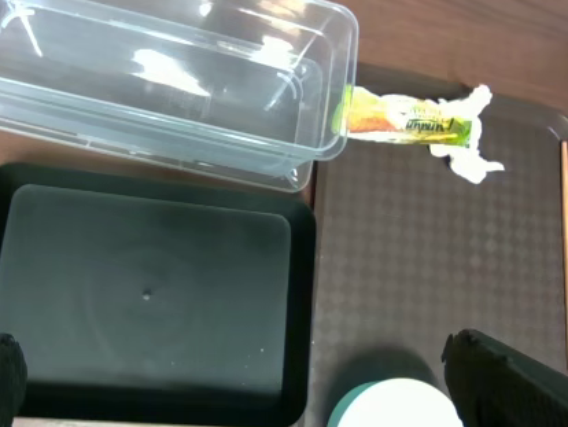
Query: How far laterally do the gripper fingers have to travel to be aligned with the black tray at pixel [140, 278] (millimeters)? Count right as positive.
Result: -77
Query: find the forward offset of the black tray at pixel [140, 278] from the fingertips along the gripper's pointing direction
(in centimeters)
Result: 24.3
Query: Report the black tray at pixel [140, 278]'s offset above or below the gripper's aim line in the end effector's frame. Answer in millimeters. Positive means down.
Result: 158
